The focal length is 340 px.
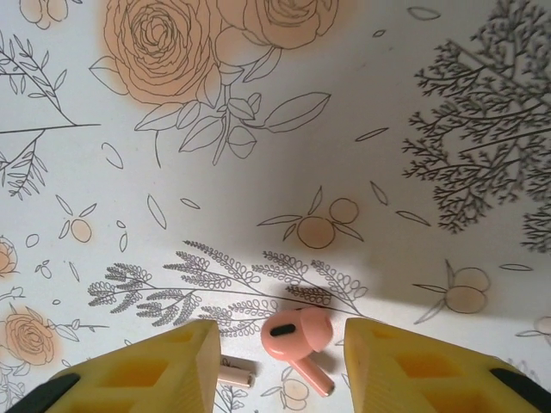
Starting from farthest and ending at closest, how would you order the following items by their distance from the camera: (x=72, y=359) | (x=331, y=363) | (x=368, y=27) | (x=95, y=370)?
1. (x=72, y=359)
2. (x=331, y=363)
3. (x=368, y=27)
4. (x=95, y=370)

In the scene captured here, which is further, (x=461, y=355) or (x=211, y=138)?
(x=211, y=138)

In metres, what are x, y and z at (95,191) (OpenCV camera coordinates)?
(-0.067, -0.005, 0.122)

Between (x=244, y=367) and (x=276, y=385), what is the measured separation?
13 mm

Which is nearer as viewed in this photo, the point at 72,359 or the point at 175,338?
the point at 175,338

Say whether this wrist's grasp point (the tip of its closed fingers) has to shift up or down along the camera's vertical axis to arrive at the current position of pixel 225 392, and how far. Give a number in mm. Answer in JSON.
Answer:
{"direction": "down", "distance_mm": 36}

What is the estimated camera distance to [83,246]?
129mm

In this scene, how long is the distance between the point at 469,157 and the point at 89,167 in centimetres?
12.3

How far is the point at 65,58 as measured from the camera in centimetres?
11.2

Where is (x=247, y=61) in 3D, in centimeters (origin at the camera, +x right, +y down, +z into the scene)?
(-0.9, -4.2, 9.8)

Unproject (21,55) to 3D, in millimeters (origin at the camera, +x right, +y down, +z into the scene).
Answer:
(-89, -52, 116)

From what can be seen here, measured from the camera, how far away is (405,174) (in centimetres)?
9.4

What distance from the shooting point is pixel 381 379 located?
0.206ft

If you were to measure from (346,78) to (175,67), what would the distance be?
52 millimetres

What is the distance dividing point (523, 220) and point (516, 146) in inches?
0.79

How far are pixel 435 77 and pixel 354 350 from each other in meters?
0.07

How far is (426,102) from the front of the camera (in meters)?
0.09

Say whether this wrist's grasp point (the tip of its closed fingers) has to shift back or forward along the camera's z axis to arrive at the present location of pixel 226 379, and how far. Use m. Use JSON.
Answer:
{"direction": "forward", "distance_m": 0.027}

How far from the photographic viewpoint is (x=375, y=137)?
3.70 inches

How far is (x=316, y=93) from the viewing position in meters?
0.10

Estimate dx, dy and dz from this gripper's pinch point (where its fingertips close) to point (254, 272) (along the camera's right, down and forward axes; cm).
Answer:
(-0.9, -1.3, 2.0)

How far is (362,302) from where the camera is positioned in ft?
0.35

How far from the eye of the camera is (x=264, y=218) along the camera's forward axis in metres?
0.11

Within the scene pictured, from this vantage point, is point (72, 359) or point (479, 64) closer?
point (479, 64)

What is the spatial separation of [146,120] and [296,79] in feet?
0.17

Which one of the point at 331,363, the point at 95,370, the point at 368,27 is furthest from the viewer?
the point at 331,363

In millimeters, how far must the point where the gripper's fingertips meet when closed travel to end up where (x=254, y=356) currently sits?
35
